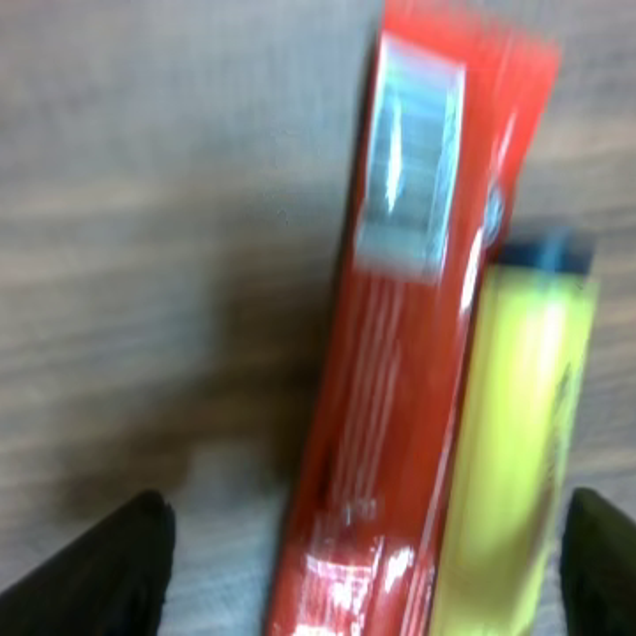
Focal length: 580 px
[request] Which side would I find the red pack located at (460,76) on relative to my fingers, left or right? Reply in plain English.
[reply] To grasp the red pack located at (460,76), the jaws have to slide right.
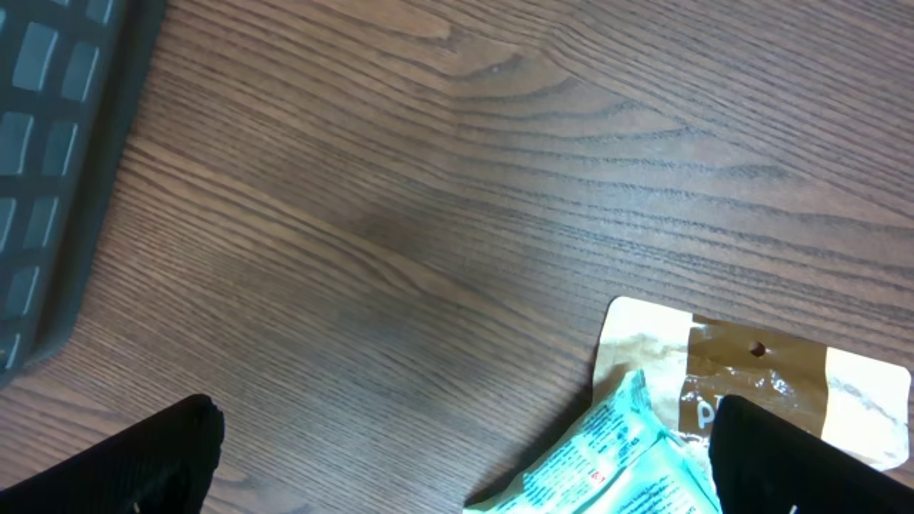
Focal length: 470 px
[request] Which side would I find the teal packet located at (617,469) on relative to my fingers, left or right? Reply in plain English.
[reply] To grasp the teal packet located at (617,469), the jaws have to slide right.
